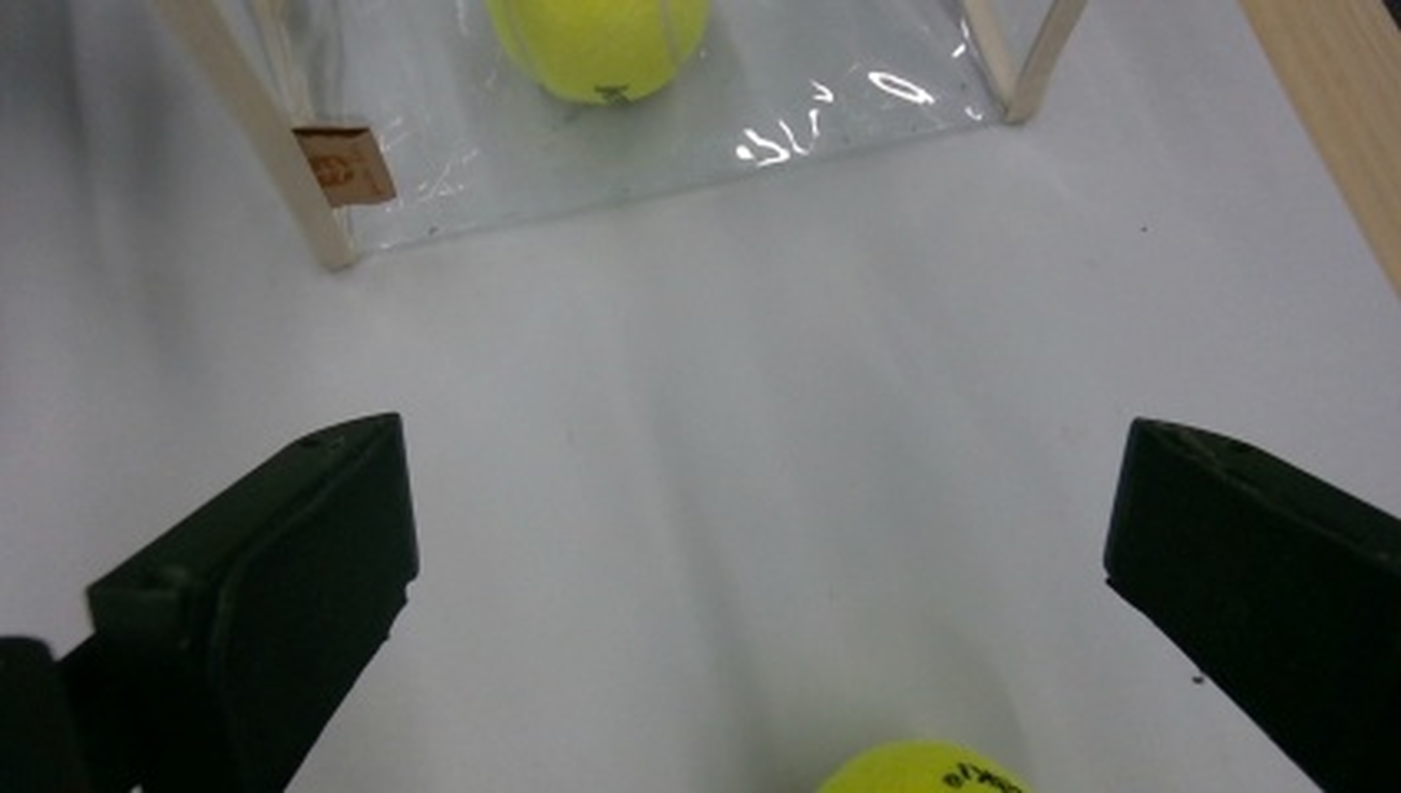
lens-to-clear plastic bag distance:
9.5 inches.
